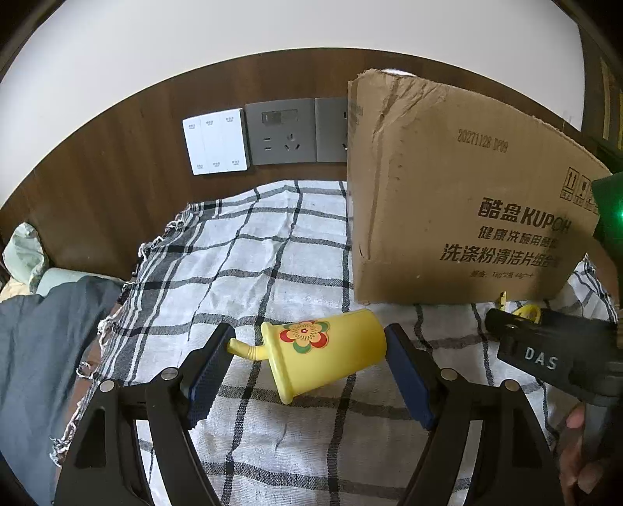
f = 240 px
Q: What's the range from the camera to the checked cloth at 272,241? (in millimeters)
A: 229 mm
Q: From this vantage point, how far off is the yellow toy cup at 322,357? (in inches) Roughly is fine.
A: 4 in
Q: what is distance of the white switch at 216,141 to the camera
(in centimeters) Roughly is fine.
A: 27 cm
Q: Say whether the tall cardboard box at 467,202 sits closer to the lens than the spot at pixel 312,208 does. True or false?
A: true
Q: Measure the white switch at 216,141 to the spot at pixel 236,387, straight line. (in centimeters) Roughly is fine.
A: 29 cm
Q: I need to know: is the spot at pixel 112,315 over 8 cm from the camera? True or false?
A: true
